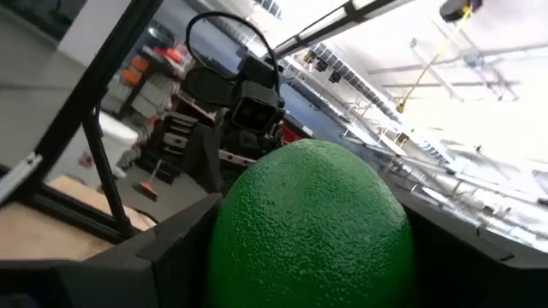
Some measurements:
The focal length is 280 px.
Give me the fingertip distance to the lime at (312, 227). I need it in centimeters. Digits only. 3.8
